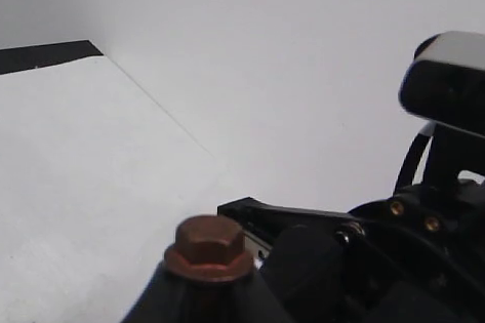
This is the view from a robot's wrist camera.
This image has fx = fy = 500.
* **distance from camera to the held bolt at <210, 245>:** 10.2 centimetres
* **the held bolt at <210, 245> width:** 1.7 centimetres
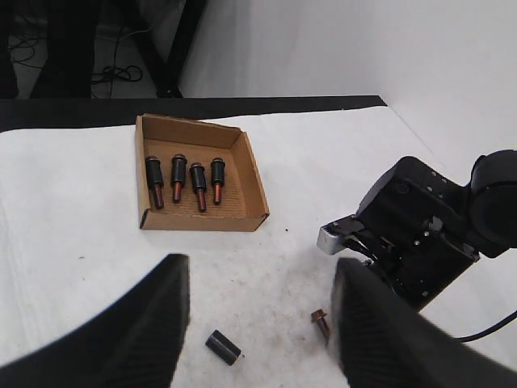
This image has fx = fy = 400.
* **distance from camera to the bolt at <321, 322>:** 46.8 centimetres
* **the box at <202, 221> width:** 15.9 centimetres
